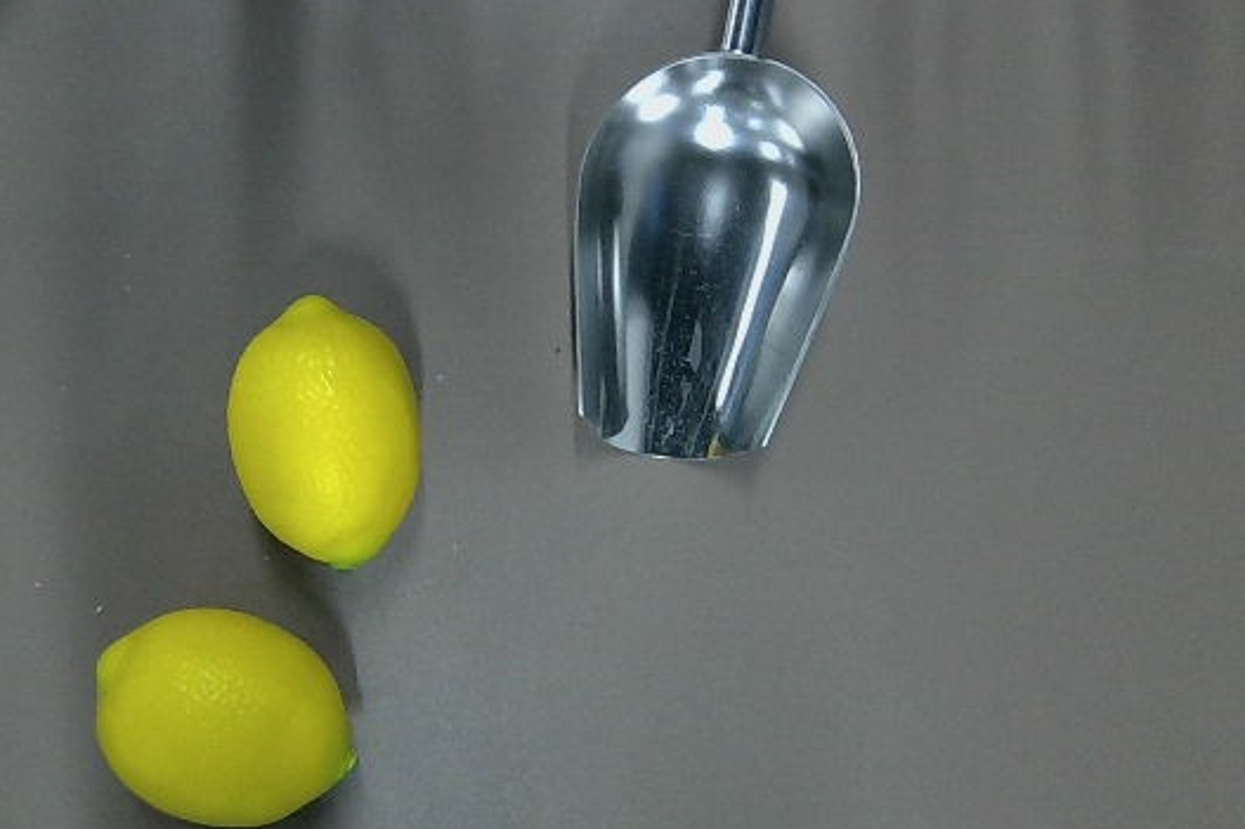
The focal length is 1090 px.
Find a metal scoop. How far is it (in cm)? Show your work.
Location: (716, 183)
Edges: (637, 85), (855, 163)
Size in pixels = √((855 − 637)² + (163 − 85)²) = 232 px
Real size ≈ 8.0 cm
Depth = focal length × real size ÷ size in pixels = 1090 × 8.0 ÷ 232 = 37.6 cm
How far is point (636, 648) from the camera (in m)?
0.413
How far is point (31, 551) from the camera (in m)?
0.407
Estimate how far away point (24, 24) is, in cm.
40.9
